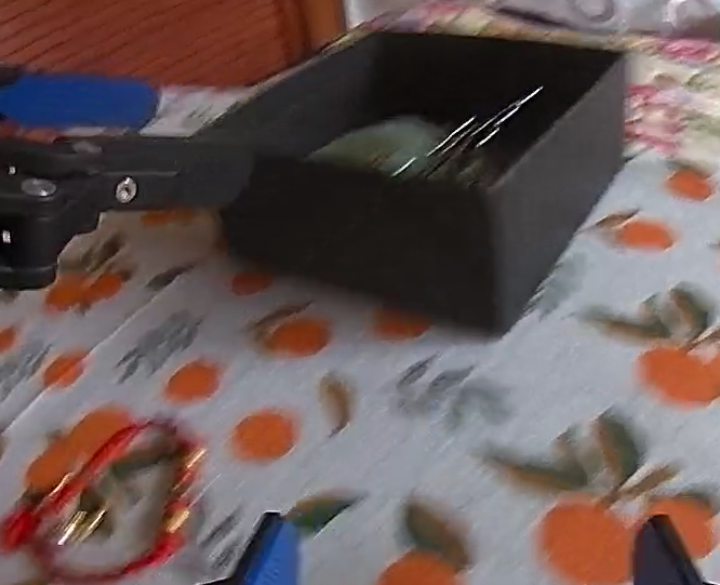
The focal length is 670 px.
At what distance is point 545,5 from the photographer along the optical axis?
77.48 inches

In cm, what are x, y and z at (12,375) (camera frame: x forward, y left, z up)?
(24.6, 14.4, -3.0)

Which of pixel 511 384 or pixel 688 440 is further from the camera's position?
pixel 511 384

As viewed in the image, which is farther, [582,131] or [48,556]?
[582,131]

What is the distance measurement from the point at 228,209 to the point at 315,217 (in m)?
0.045

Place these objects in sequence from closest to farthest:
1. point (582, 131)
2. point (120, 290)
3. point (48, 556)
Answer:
1. point (48, 556)
2. point (582, 131)
3. point (120, 290)

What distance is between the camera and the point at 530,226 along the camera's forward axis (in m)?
0.197

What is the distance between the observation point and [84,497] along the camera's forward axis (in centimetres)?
18.9

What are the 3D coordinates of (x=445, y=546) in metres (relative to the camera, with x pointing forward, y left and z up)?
(0.154, -0.020, -0.062)

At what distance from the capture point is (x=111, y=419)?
214mm

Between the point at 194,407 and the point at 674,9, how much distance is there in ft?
6.676

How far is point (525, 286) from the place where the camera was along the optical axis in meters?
0.209

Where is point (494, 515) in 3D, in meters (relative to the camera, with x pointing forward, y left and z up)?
(0.158, -0.033, -0.056)

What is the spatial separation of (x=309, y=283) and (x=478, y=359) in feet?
0.251

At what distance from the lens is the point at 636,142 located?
89.8 centimetres

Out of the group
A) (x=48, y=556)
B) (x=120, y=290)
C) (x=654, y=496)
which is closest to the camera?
(x=654, y=496)

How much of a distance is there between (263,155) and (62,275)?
0.461 feet

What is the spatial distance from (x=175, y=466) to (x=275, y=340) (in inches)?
2.28

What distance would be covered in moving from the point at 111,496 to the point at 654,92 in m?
1.118

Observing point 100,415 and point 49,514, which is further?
point 100,415

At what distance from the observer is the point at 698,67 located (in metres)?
1.099

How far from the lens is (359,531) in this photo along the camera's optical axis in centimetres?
16.3

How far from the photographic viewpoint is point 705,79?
1.064 m
